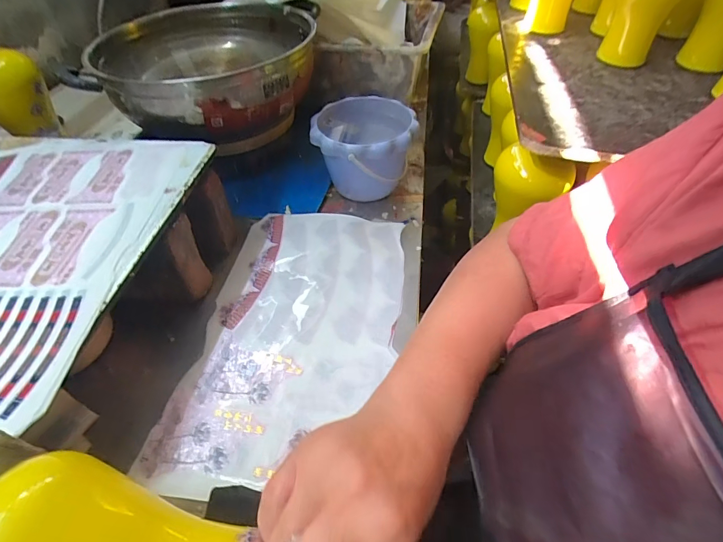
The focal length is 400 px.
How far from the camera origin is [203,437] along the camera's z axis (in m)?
0.40

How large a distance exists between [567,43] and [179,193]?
702mm

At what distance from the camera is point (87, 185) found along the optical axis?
467 millimetres

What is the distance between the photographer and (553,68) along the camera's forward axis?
61.9cm

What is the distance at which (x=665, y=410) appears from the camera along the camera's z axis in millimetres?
176

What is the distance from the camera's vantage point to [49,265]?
0.39 m

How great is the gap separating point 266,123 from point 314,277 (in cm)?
24.8

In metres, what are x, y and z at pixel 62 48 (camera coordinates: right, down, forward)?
(-0.704, -0.524, 0.947)

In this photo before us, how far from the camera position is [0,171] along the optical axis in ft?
1.65

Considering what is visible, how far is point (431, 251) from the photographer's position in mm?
1261

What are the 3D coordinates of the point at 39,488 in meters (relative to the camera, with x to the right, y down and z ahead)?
(-0.181, 0.122, 0.226)

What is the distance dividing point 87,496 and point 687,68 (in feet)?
2.86

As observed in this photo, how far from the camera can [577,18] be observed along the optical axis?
0.77 m

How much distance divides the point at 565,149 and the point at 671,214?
0.27m

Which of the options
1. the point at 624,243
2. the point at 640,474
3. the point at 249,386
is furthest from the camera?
the point at 249,386

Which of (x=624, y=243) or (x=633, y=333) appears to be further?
(x=624, y=243)

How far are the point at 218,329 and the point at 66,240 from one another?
18.0 centimetres

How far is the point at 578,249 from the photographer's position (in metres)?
0.28

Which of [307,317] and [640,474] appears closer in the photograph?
[640,474]

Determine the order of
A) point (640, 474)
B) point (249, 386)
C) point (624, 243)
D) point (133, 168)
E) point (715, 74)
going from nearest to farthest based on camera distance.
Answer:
point (640, 474) → point (624, 243) → point (249, 386) → point (133, 168) → point (715, 74)

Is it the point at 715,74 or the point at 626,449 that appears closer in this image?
the point at 626,449

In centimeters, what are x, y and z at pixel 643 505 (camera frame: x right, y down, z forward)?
(12.0, 10.0, 17.1)

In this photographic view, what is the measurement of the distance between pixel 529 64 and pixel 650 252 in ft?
1.78
